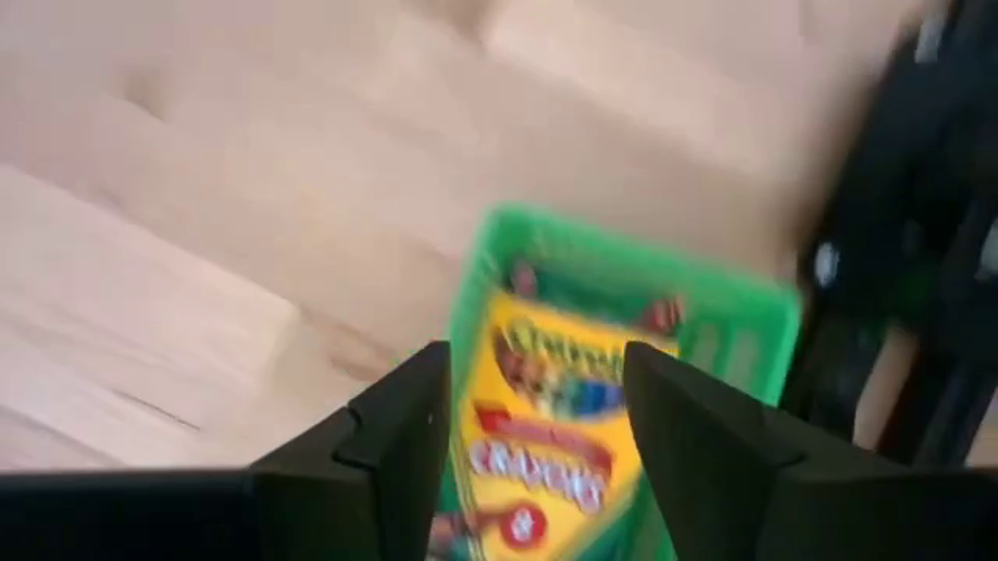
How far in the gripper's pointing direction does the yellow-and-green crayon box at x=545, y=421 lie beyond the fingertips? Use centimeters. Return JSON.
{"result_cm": 6.0}

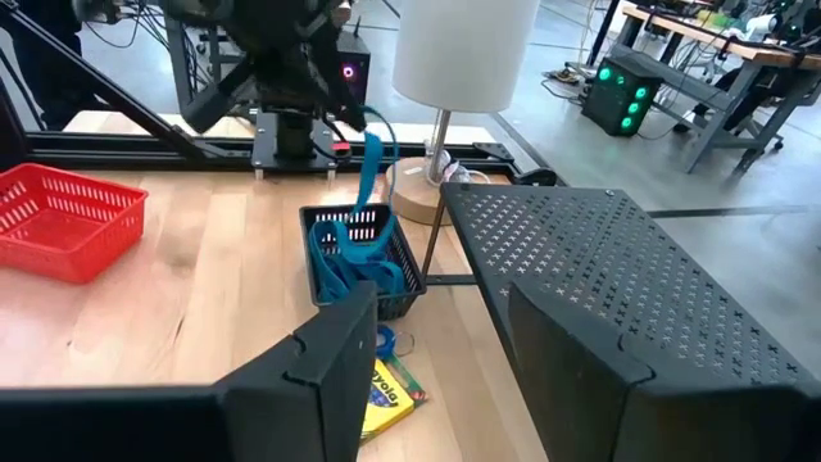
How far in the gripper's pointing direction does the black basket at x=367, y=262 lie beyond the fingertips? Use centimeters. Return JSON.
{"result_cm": 31.2}

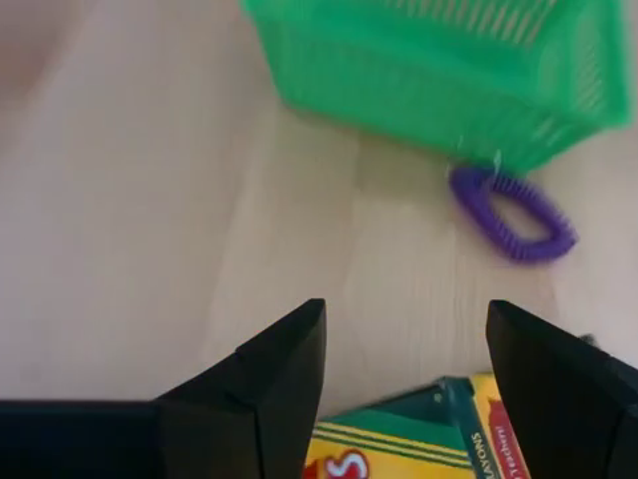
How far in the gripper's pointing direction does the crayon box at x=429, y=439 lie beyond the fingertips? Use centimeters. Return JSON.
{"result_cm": 1.6}

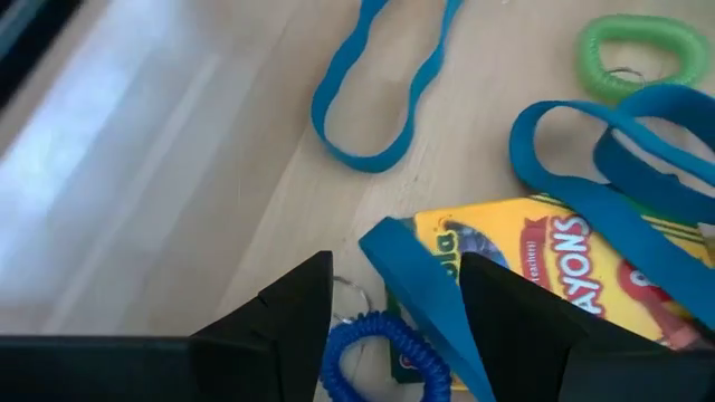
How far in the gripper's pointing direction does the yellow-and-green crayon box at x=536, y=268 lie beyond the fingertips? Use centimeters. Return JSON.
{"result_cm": 2.5}

